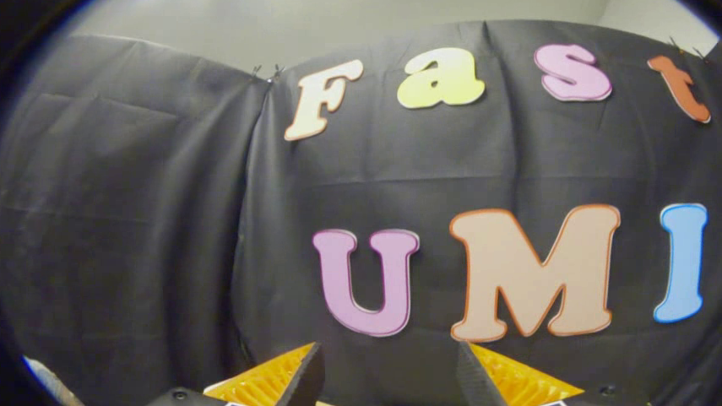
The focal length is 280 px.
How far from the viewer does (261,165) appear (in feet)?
2.906

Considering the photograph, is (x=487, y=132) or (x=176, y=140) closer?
(x=487, y=132)

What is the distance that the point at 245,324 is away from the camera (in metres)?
0.747

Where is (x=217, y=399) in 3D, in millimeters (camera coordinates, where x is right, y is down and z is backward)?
(-55, 74, -62)

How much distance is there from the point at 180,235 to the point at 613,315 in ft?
3.573

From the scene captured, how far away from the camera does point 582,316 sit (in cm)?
36.6

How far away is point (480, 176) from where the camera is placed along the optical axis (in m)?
0.537

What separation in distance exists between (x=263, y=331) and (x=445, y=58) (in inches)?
41.67

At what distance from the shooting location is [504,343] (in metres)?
0.437

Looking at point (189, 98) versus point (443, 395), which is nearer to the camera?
point (443, 395)

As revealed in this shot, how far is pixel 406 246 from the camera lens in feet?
1.911

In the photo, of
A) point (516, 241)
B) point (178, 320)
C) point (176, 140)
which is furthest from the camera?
point (176, 140)

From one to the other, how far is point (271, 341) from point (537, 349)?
73.9cm

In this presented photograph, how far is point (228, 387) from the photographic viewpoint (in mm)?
77

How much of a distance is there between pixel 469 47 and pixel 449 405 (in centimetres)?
108.0

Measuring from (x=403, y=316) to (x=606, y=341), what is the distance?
47.0 cm

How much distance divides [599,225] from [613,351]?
12.60 inches

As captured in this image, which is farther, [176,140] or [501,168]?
[176,140]

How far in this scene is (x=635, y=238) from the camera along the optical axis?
0.342 m

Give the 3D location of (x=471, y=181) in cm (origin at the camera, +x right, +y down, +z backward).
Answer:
(22.8, -5.5, -54.3)

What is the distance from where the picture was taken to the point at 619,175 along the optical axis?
383 millimetres

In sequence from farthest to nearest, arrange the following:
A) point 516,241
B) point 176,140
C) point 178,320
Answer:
point 176,140 → point 178,320 → point 516,241

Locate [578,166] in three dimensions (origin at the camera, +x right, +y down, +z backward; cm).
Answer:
(43.5, -10.4, -43.7)
